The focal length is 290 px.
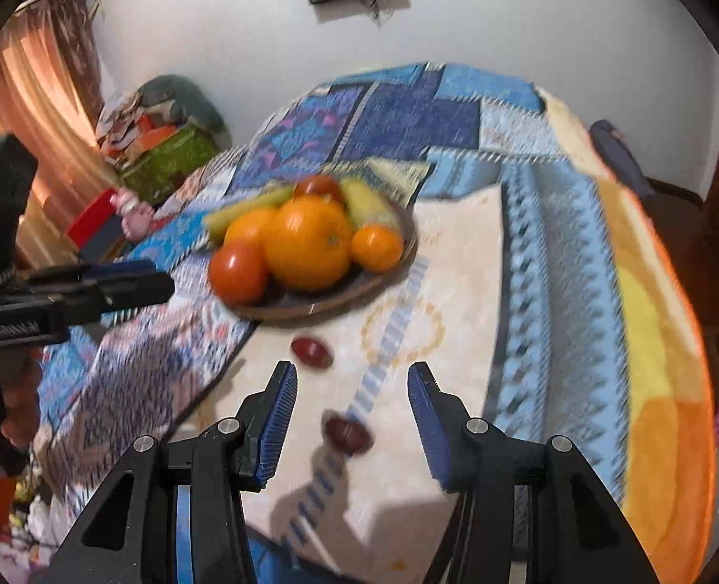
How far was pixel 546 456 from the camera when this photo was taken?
0.059m

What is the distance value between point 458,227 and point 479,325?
9.6cm

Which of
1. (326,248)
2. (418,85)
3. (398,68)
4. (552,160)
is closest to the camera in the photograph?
(326,248)

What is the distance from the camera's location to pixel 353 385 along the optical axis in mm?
167

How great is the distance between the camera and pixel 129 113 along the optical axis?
1.122 m

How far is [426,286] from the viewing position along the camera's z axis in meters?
0.206

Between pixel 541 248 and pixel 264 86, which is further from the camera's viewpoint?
pixel 264 86

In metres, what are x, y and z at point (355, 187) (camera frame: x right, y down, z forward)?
(-0.003, -0.101, 0.272)

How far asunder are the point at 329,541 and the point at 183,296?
0.267 metres

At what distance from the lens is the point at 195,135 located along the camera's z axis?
1301 millimetres

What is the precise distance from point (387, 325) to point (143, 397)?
197mm

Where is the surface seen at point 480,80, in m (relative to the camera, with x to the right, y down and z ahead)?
(0.235, -0.404, 0.422)

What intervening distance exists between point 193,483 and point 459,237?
8.89 inches

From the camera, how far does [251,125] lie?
138.2cm

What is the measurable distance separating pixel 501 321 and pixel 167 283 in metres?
0.191

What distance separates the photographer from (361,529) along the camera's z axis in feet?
0.345

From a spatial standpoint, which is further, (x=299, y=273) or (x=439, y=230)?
(x=439, y=230)

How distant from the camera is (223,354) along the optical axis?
20.1 centimetres

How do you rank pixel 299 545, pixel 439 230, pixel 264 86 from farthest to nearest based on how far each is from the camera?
1. pixel 264 86
2. pixel 439 230
3. pixel 299 545

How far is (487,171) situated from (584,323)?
23.0cm

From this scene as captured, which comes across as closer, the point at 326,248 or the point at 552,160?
the point at 326,248

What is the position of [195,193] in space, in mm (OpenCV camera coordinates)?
(-586, -358, 903)

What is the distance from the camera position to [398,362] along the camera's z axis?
0.558 feet
